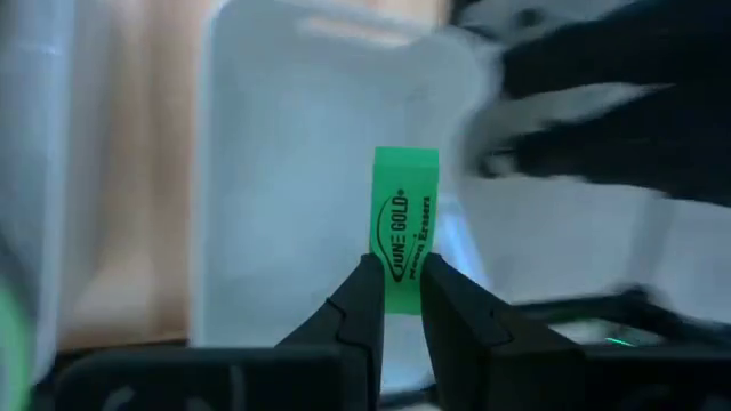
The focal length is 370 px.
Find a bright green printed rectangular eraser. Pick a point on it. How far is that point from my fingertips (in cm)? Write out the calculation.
Where the fingertips would meet: at (402, 273), depth: about 11.0 cm
Bright green printed rectangular eraser: at (407, 244), depth: about 10.1 cm
Ahead = object depth - fingertip depth = 10.1 - 11.0 = -0.9 cm
Right of the fingertips: about 0.1 cm
Down from the fingertips: about -0.9 cm
Distance = sqrt(ahead^2 + right^2 + down^2) = sqrt((-0.9)^2 + 0.1^2 + (-0.9)^2) = 1.3 cm
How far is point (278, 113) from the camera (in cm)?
23.9
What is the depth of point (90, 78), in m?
0.200
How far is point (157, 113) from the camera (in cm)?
21.5
